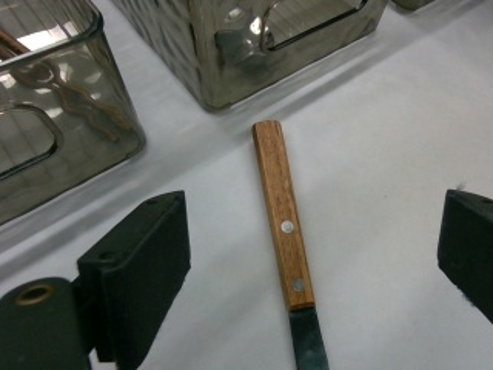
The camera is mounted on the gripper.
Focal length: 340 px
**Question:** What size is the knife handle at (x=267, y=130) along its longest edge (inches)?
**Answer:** 3.8 in.

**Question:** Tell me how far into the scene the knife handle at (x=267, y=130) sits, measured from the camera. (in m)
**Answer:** 0.182 m.

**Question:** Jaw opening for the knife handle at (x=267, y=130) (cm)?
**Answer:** 1.4 cm.

